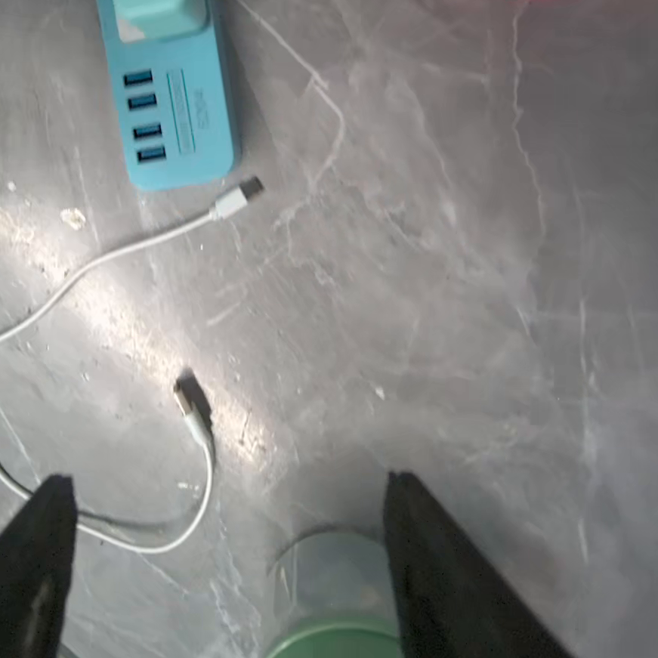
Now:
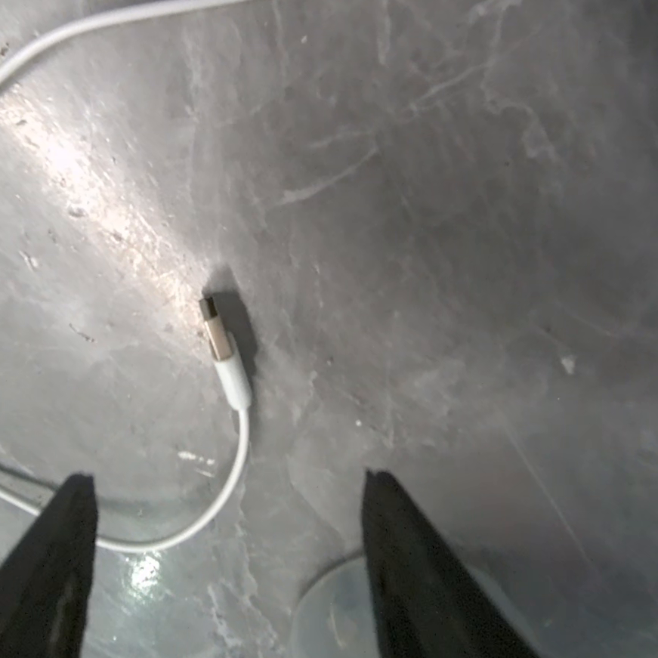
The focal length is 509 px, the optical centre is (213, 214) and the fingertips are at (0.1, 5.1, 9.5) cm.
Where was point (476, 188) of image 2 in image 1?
[300, 304]
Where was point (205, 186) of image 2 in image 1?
[168, 323]
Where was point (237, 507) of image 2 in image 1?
[217, 518]
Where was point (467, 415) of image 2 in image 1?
[335, 434]
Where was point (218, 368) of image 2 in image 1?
[187, 423]
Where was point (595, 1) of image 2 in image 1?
[328, 210]
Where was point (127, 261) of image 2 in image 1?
[134, 369]
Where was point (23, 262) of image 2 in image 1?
[81, 378]
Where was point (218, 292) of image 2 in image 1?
[184, 379]
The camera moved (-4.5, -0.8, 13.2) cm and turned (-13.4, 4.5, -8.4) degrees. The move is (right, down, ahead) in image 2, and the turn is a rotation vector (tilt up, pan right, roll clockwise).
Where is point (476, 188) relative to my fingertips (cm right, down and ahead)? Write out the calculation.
Match in image 1: (300, 304)
Lens distortion: small
Corrected for the turn = (300, 304) rotated by (13.4, -4.5, 8.4) degrees = (253, 193)
Parallax in x = 253 − 476 = -223 px
Pixels from centre = 253 − 213 = 40 px
Depth = (focal length × move right − pixels from centre × move ahead) ÷ parallax = (509 × (-4.5) − 40 × 13.2) ÷ (-223) = (-2290.5 − 528) ÷ (-223) = -2818.5 ÷ (-223) = 12.6 cm
Right of the camera = (x − centre x) × depth ÷ focal length = (476 − 213) × 12.6 ÷ 509 = 6.5 cm
Down from the camera = (y − centre y) × depth ÷ focal length = (188 − 214) × 12.6 ÷ 509 = -0.6 cm
From the fingertips = (right, down, depth) − fingertips = (6.5, -0.6, 12.6) − (0.1, 5.1, 9.5) = (6.4, -5.7, 3.1) cm
Is that point where the fingertips would close? no
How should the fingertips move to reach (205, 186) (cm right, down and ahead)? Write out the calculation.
Match in image 1: (168, 323)
Lens distortion: small
Corrected for the turn = (168, 323) rotated by (13.4, -4.5, 8.4) degrees = (122, 193)
Parallax in x = 122 − 205 = -83 px
Pixels from centre = 122 − 213 = -91 px
Depth = (focal length × move right − pixels from centre × move ahead) ÷ parallax = (509 × (-4.5) − (-91) × 13.2) ÷ (-83) = (-2290.5 − (-1201.2)) ÷ (-83) = -1089.3 ÷ (-83) = 13.1 cm
Right of the camera = (x − centre x) × depth ÷ focal length = (205 − 213) × 13.1 ÷ 509 = -0.2 cm
Down from the camera = (y − centre y) × depth ÷ focal length = (186 − 214) × 13.1 ÷ 509 = -0.7 cm
From the fingertips = (right, down, depth) − fingertips = (-0.2, -0.7, 13.1) − (0.1, 5.1, 9.5) = (-0.3, -5.8, 3.6) cm
Is that point where the fingertips would close? no
